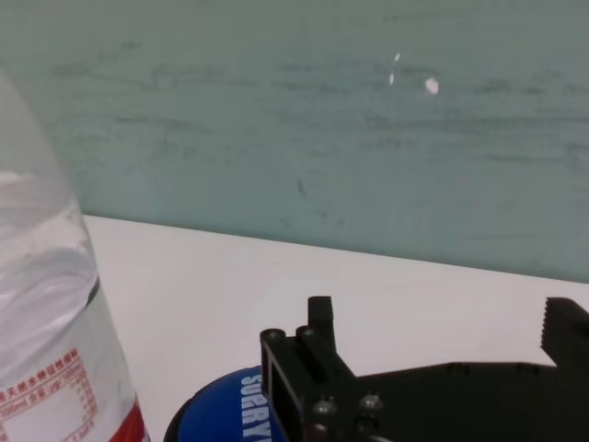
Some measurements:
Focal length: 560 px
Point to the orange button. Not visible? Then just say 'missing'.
missing
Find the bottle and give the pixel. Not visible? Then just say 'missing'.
(47,304)
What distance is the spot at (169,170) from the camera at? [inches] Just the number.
19.5
